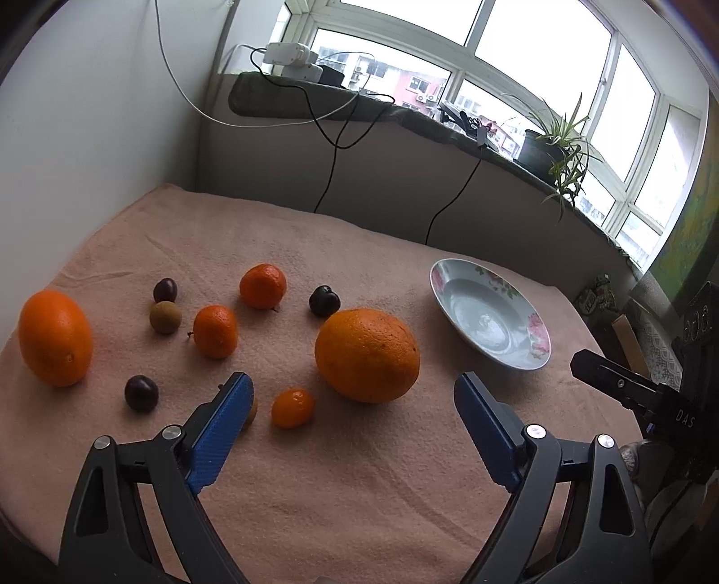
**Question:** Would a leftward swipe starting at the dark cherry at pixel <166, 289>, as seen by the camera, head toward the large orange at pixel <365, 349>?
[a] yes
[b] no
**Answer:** [b] no

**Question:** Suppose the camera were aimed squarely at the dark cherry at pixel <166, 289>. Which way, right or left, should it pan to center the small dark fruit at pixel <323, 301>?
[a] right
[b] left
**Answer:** [a] right

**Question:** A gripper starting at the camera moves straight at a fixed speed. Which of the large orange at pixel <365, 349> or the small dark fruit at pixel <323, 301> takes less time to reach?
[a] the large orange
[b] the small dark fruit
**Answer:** [a] the large orange

